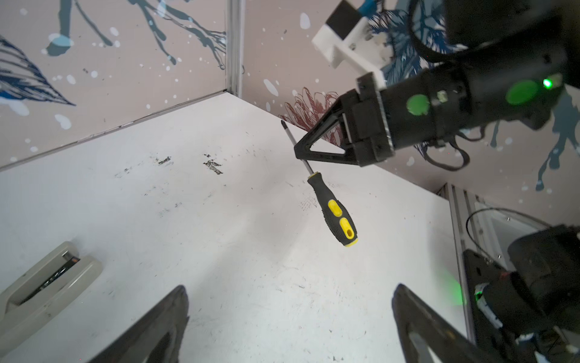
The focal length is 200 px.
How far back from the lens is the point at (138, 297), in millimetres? approximately 238 millimeters
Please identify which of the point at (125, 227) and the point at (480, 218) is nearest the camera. the point at (125, 227)
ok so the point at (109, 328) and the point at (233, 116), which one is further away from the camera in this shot the point at (233, 116)
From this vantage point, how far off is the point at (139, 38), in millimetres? approximately 445 millimeters
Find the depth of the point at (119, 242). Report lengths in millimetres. approximately 278 millimeters
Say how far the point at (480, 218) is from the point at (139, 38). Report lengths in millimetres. approximately 857 millimeters
